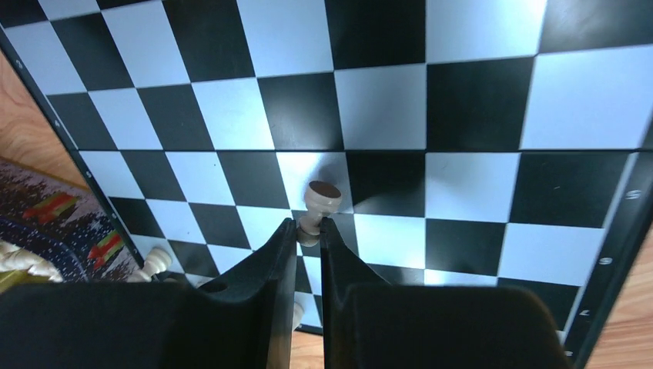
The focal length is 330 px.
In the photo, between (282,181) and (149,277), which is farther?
(149,277)

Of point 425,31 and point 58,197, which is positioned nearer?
point 425,31

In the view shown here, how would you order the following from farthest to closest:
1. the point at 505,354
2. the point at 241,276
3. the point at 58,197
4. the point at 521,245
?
the point at 58,197, the point at 521,245, the point at 241,276, the point at 505,354

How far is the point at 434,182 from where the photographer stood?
0.432ft

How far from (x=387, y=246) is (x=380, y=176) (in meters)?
0.039

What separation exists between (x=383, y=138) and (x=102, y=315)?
0.361 feet

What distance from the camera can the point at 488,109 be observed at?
11.0cm

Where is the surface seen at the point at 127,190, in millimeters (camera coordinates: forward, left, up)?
(195, 116, -5)

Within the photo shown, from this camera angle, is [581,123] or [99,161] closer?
[581,123]

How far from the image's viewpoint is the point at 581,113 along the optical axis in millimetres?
103

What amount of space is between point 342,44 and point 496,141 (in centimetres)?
6.3

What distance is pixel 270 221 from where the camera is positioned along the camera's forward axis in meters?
0.172

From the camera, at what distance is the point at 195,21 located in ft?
0.406

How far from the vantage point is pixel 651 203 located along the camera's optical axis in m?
0.112

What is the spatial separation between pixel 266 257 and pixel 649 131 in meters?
0.122

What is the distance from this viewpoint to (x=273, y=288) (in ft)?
0.246

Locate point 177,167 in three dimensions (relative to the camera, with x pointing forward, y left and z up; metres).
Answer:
(0.171, 0.076, 0.008)

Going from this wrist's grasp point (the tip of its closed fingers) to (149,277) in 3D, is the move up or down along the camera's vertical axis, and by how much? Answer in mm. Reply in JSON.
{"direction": "down", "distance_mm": 40}

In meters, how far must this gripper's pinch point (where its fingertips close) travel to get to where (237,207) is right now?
0.047

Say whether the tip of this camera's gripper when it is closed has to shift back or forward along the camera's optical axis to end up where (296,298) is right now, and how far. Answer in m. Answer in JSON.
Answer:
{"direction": "forward", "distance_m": 0.055}

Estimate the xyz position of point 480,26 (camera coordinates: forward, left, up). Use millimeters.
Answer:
(98, -47, 47)

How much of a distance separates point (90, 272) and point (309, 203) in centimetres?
17.7

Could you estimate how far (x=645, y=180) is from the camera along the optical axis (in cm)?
10.8

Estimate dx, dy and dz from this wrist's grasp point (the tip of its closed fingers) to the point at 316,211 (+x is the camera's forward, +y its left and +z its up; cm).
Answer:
(-1.4, -0.3, 0.8)

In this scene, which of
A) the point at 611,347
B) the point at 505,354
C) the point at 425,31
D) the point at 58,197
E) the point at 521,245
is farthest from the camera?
the point at 58,197

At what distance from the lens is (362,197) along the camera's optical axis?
14.6 centimetres

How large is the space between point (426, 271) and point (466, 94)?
0.088 meters
